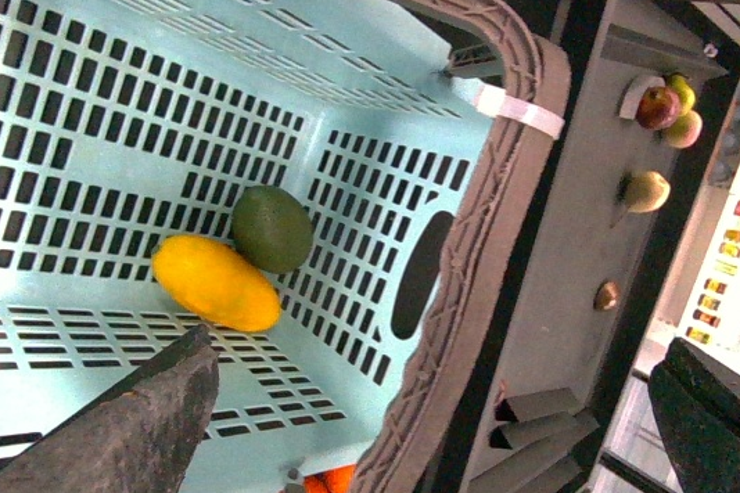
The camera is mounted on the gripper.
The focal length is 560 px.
Q1. how wide would u say the mango is
Give it in cm. A rough figure will do.
A1. 6

Q2. Determine the length of the mango. Give it in cm. A rough figure will do.
A2. 11

Q3. Range to the brown handle? Give it in cm. A rough figure will do.
A3. 21

Q4. Of the mango and the basket, which has the smaller depth?
A4. basket

